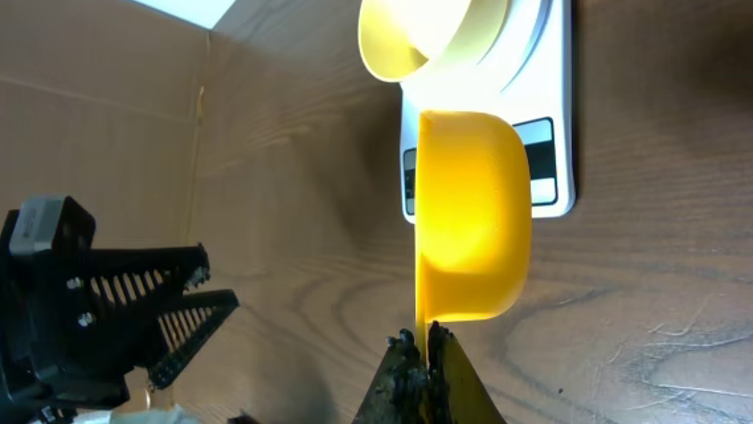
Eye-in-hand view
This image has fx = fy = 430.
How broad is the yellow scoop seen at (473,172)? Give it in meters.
0.028 meters
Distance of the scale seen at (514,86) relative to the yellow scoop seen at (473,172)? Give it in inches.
8.3 inches
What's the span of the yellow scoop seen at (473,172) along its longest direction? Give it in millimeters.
51 millimeters
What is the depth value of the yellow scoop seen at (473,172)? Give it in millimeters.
101 millimeters
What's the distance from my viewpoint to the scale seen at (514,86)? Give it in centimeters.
28.9 centimeters
